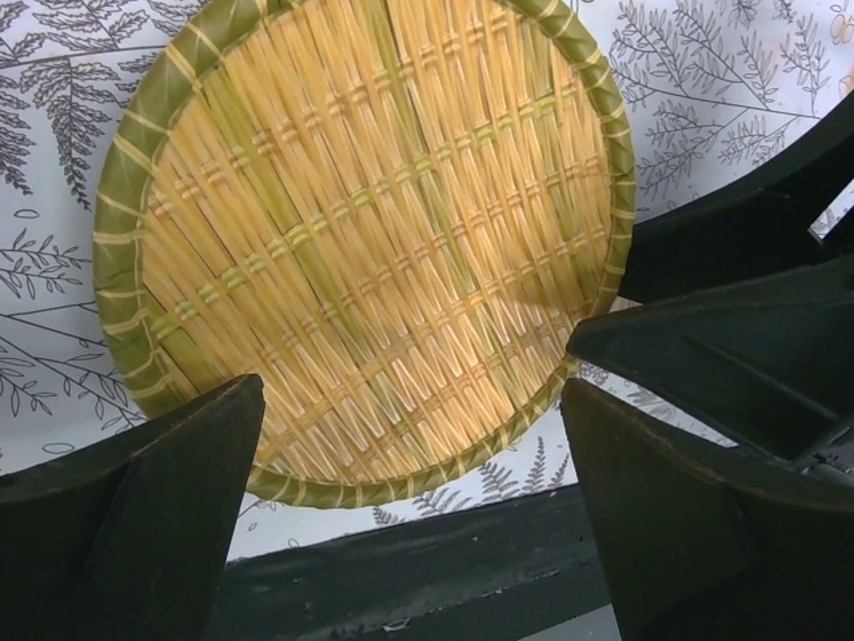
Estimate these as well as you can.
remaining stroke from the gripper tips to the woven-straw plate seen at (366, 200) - 0.050 meters
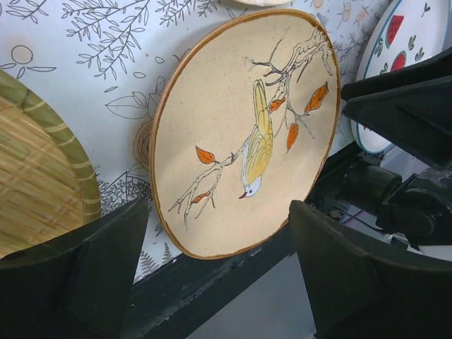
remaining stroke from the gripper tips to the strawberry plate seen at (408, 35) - 0.263 meters
